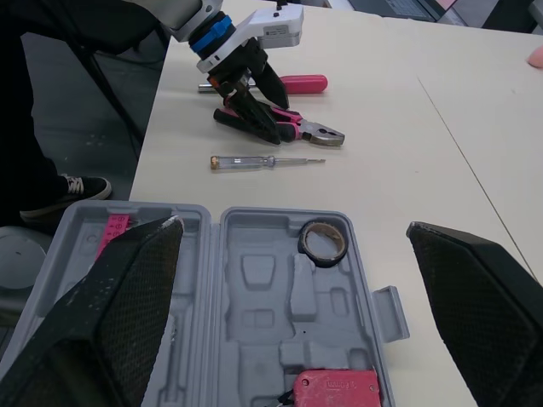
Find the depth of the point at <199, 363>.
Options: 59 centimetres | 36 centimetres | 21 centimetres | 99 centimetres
21 centimetres
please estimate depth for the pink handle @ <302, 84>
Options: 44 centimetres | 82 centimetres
44 centimetres
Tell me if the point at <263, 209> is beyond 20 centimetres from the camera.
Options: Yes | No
Yes
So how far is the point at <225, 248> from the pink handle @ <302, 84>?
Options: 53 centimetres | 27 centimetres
27 centimetres
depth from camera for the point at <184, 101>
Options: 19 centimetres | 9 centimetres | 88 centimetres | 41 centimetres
41 centimetres
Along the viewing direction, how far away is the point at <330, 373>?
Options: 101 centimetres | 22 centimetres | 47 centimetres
22 centimetres
